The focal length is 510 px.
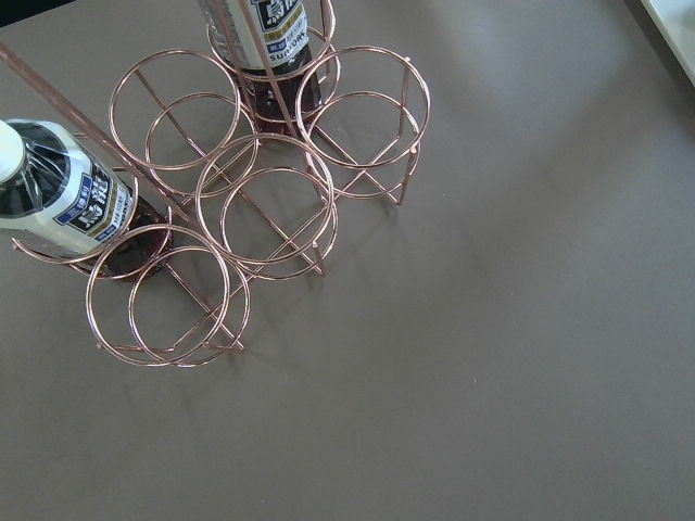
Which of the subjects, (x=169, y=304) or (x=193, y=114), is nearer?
(x=169, y=304)

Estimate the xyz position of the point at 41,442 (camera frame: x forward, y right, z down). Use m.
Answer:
(0.397, -0.242, 0.141)

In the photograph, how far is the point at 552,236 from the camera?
423 mm

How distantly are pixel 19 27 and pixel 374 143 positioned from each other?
36.0 cm

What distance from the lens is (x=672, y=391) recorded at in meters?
0.394

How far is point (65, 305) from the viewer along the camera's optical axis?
0.420m

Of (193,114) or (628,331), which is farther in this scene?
(193,114)

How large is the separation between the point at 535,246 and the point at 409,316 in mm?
121

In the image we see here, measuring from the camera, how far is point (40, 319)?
0.418 meters

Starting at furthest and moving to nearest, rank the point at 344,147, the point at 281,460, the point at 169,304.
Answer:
the point at 344,147
the point at 169,304
the point at 281,460

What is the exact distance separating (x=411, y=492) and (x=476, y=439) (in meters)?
0.064

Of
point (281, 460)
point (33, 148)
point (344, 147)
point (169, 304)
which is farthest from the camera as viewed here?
point (344, 147)

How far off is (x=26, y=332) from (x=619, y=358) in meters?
0.481

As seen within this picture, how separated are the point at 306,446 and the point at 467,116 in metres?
0.310

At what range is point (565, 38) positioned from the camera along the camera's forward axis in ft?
1.515

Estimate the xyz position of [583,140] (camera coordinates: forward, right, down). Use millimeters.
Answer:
(440, 205, -107)

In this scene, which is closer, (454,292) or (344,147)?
(454,292)

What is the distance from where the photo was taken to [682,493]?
37.9cm

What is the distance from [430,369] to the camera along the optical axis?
402 millimetres

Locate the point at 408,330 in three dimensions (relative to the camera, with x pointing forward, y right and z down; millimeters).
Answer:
(409, 49, 54)

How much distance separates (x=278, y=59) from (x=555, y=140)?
0.833 ft

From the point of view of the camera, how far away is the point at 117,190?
30.9 cm

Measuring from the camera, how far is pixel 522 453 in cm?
38.8
